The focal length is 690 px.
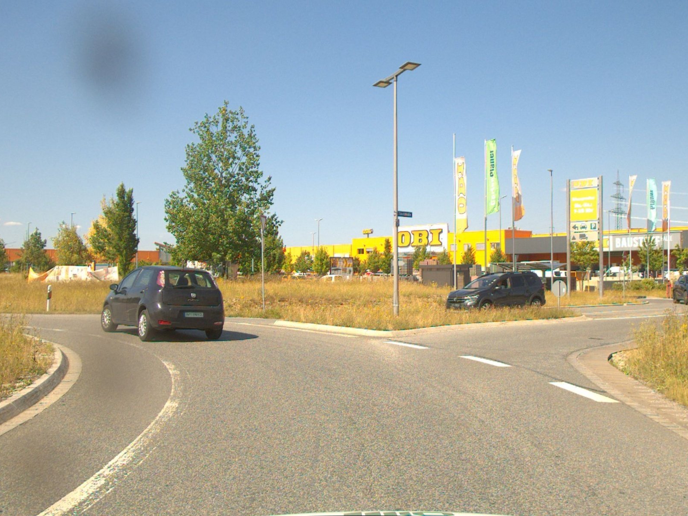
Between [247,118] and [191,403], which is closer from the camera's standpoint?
[191,403]

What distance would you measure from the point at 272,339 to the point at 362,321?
12.2ft

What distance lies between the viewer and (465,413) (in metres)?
7.21

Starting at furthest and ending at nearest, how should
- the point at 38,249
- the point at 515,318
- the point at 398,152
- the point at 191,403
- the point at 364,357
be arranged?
1. the point at 38,249
2. the point at 515,318
3. the point at 398,152
4. the point at 364,357
5. the point at 191,403

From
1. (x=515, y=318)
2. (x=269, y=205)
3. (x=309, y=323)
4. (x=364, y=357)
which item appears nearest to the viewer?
(x=364, y=357)

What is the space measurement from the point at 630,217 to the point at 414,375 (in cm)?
5541

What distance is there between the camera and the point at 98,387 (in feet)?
27.8

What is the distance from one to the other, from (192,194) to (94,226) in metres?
25.3

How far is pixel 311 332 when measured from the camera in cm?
1677

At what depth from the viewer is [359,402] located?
7.92 metres

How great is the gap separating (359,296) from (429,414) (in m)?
25.0

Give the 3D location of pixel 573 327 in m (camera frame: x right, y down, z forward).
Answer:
(6.81, 1.97, 20.44)

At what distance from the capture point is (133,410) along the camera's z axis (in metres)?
7.11

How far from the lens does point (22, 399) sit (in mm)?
7167

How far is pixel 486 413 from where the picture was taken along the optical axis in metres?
7.08

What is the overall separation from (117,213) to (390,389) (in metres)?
48.6

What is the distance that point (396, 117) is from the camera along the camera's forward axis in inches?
798

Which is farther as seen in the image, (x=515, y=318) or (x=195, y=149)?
(x=195, y=149)

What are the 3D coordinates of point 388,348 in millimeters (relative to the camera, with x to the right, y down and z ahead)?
(841, 1622, 13076)

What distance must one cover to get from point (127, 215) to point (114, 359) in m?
37.8

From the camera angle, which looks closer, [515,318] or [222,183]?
[515,318]

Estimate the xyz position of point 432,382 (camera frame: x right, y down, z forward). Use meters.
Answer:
(1.15, 1.54, 8.98)

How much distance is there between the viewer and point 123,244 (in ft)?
154
